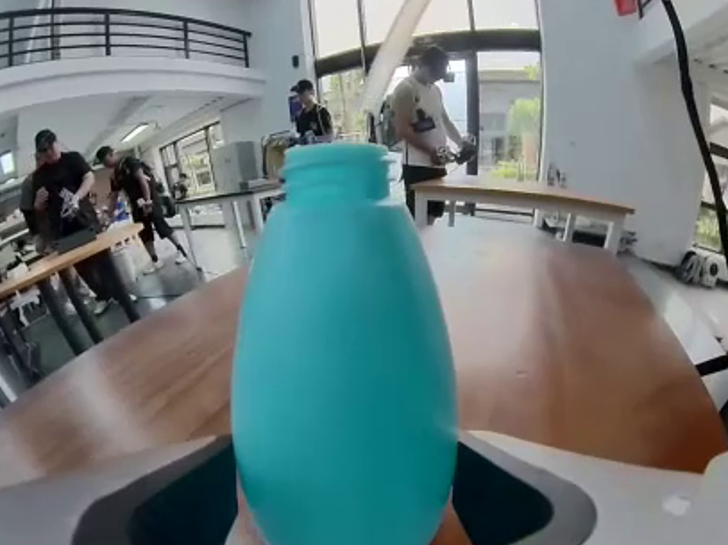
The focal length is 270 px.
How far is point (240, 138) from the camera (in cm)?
473.1
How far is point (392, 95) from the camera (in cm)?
140.6
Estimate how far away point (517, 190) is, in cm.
103.4
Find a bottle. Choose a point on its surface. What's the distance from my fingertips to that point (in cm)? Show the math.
Where the fingertips would meet: at (365, 428), depth ~ 11.0 cm
Bottle: at (344, 435), depth ~ 7.4 cm
Ahead = object depth - fingertip depth = 7.4 - 11.0 = -3.6 cm
Right of the fingertips ~ -0.9 cm
Down from the fingertips ~ -1.5 cm
Total distance = sqrt(ahead**2 + right**2 + down**2) = sqrt((-3.6)**2 + (-0.9)**2 + (-1.5)**2) = 4.0 cm
